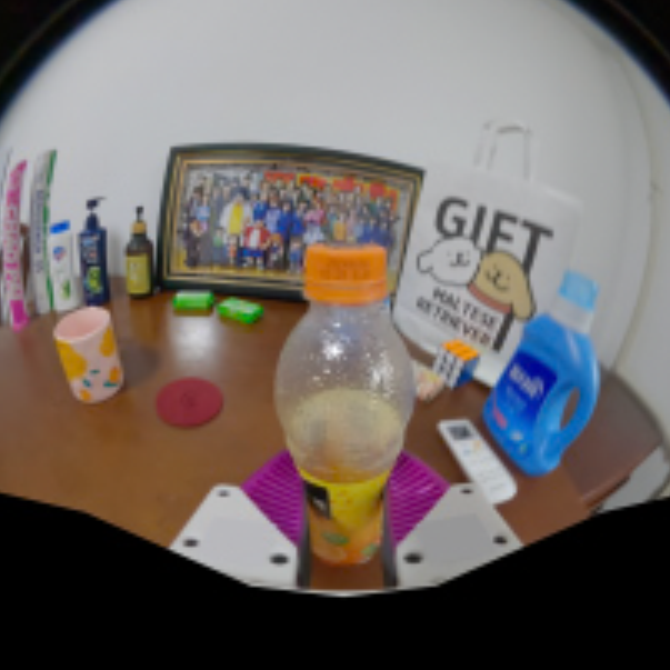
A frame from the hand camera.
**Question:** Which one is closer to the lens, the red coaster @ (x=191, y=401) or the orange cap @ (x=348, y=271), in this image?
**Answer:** orange cap

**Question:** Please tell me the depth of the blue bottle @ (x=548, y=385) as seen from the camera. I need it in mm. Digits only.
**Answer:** 266

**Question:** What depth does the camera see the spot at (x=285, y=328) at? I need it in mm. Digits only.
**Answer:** 539

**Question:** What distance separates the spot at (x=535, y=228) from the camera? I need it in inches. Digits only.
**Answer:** 13.2

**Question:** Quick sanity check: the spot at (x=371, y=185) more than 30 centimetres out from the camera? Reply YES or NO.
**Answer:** YES

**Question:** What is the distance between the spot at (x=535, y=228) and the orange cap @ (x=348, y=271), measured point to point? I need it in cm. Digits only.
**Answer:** 41.1

